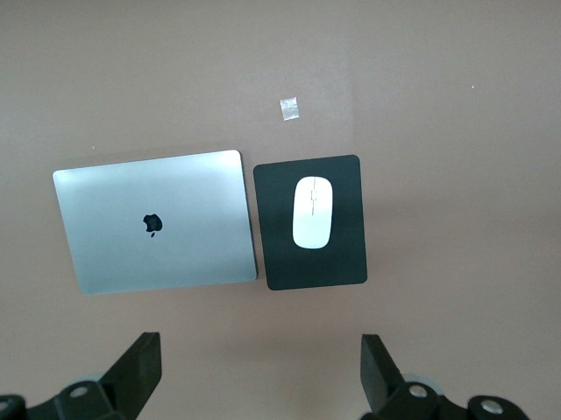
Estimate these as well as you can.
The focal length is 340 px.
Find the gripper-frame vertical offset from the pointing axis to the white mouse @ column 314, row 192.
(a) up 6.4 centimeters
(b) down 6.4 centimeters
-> a
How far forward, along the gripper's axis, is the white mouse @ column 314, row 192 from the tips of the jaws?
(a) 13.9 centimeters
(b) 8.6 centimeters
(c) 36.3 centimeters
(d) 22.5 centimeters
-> c
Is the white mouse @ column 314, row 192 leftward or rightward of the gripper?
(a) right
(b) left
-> a
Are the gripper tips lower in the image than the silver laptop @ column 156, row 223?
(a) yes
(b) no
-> a
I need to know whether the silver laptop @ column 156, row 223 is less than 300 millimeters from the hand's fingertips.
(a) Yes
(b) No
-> b
